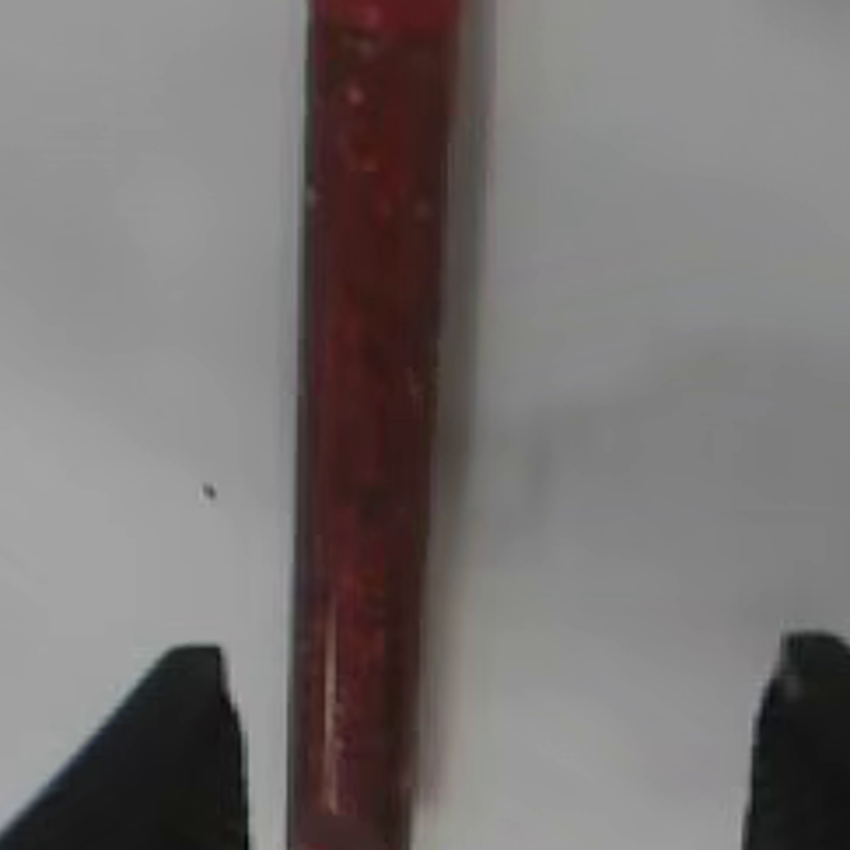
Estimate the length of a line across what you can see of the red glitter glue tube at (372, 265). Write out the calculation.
Physical size ≈ 1.5 cm
Edges: (303, 262), (450, 270)
Apparent size = sqrt((450 - 303)^2 + (270 - 262)^2) = 147 px
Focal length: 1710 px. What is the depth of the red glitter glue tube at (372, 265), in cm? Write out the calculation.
Depth = focal length * physical size / apparent size = 1710 * 1.5 / 147 = 17.4 cm
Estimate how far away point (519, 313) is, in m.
0.178
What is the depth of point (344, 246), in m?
0.161
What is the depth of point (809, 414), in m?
0.178
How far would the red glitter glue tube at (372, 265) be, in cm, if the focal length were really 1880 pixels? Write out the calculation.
Depth = focal length * physical size / apparent size = 1880 * 1.5 / 147 = 19.2 cm
